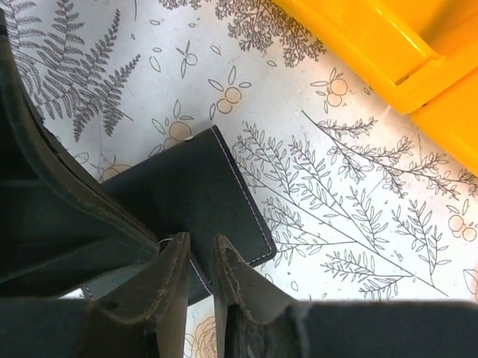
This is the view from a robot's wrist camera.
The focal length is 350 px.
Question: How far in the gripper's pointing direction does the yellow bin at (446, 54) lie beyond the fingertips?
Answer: about 6.9 cm

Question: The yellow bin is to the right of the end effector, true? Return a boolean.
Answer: true

